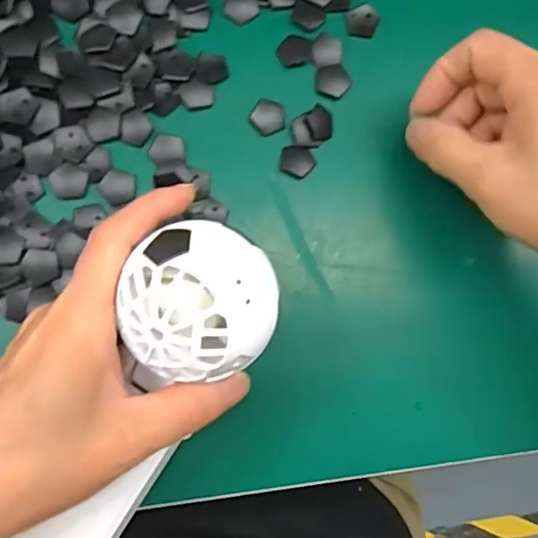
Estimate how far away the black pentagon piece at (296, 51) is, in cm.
29.0
